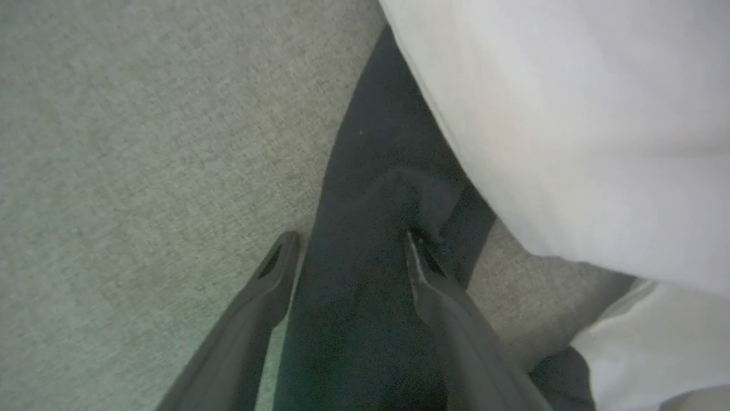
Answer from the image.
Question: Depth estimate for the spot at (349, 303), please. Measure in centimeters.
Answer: 10.4 centimeters

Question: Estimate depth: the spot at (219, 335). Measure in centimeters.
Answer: 6.3 centimeters

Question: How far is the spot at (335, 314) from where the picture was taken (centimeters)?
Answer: 10.4 centimeters

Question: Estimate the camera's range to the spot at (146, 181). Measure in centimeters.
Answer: 10.6 centimeters

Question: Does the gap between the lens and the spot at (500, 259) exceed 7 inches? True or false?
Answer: False

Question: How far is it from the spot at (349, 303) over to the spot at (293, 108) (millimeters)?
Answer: 78 millimeters

